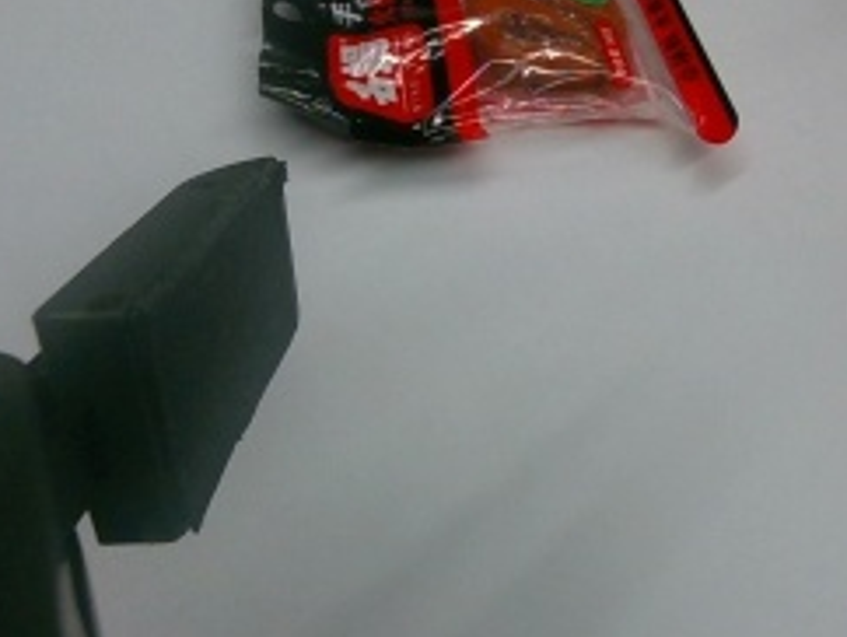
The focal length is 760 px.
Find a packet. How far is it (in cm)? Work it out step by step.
Position in the image: (439, 47)
Opposite edges: (264, 5), (712, 68)
Size in pixels = √((712 - 264)² + (68 - 5)²) = 452 px
Real size ≈ 15.3 cm
Distance from the camera = focal length · real size / size in pixels = 760 · 15.3 / 452 = 25.7 cm
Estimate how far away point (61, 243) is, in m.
0.197
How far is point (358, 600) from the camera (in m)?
0.159
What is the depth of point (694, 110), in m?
0.260
